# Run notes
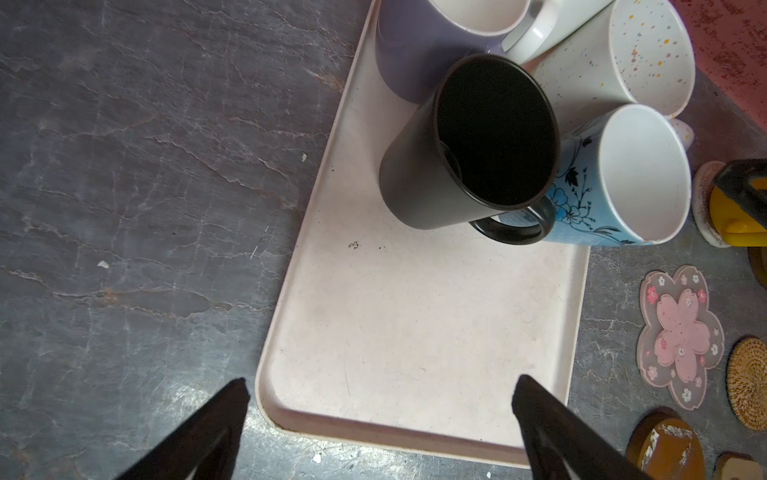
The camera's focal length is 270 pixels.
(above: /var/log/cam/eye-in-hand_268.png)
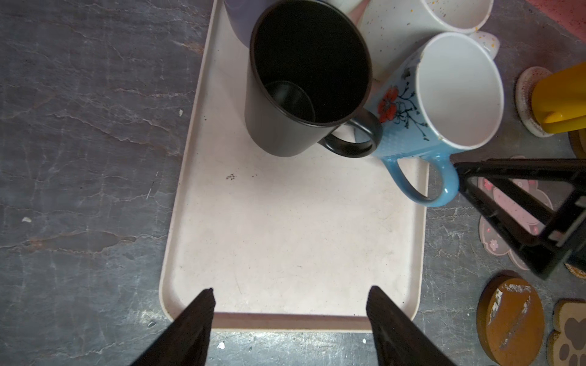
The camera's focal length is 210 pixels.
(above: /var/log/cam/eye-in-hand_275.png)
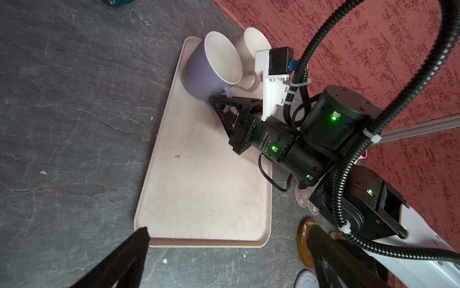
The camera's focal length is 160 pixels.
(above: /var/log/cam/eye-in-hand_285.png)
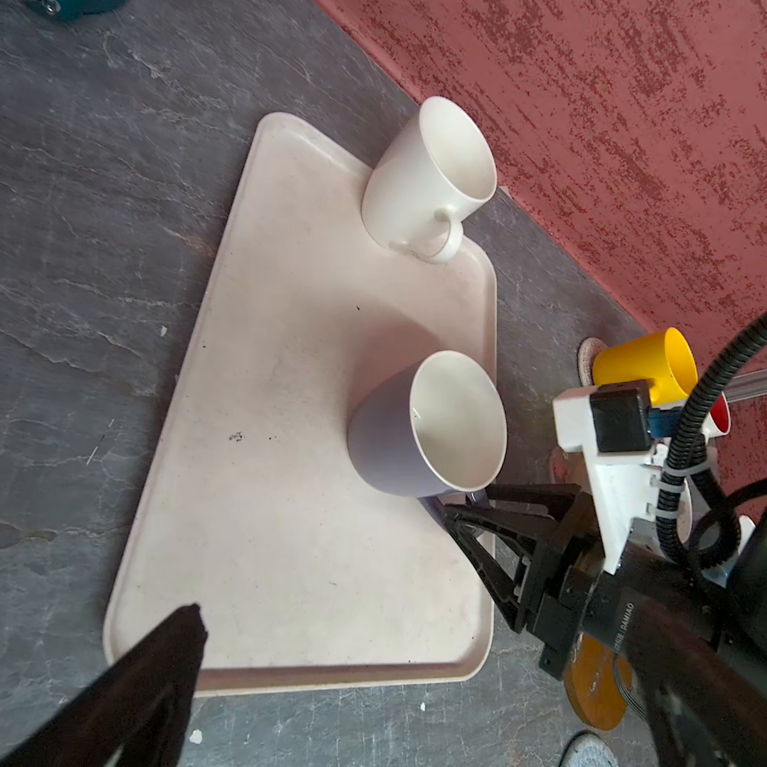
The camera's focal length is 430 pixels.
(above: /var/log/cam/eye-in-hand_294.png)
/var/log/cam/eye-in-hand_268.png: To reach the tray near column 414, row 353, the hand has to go right.
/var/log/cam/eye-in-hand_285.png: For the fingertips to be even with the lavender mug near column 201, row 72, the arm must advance 237 mm.
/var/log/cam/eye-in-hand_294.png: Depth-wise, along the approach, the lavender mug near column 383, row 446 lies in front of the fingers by 181 mm.
